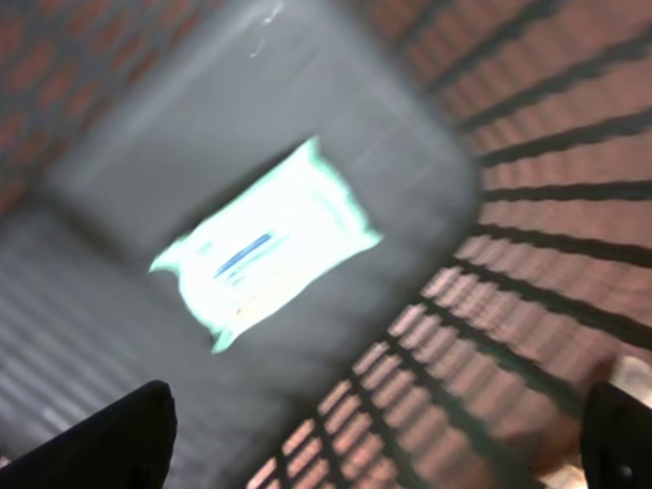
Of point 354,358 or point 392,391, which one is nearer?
point 392,391

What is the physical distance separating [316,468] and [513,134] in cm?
23.4

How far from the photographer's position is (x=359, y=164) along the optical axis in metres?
0.331

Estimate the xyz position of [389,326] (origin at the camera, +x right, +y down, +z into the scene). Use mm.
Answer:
(46, 58, 324)

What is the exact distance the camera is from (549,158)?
25.5 centimetres

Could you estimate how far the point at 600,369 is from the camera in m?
0.171

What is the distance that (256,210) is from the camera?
0.325 metres

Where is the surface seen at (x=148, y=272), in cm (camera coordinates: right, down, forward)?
(-11.8, 1.9, 32.0)

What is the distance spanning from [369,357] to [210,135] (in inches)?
7.29

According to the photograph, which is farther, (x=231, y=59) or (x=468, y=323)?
(x=231, y=59)

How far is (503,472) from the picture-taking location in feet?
0.561

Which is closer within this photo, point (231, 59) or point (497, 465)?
point (497, 465)

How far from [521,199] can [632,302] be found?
0.400ft

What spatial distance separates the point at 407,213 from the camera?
0.335m

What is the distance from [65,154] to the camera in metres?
0.295

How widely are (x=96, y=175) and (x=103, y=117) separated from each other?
0.039 m

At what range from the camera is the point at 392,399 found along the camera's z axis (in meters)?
0.262

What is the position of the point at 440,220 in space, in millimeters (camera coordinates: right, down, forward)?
(86, -18, 337)

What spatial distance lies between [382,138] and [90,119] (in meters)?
0.186

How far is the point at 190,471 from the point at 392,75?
31.4 centimetres

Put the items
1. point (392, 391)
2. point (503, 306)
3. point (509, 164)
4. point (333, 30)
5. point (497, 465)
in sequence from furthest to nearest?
point (333, 30)
point (509, 164)
point (392, 391)
point (503, 306)
point (497, 465)

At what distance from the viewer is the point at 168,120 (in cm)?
31.3

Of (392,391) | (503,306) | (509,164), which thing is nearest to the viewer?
(503,306)
